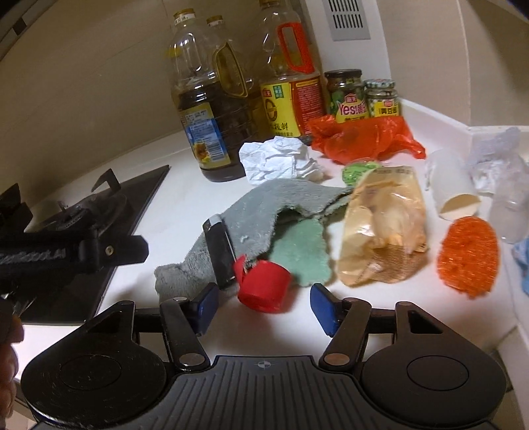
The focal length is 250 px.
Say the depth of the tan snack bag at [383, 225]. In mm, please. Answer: 146 mm
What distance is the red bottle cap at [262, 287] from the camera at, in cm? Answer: 12.9 cm
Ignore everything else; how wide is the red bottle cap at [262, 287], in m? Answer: 0.031 m
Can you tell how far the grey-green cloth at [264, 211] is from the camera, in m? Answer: 0.216 m
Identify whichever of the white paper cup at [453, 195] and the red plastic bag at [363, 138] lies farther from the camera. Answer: the red plastic bag
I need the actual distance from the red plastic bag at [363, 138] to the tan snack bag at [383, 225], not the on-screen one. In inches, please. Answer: 7.5 in
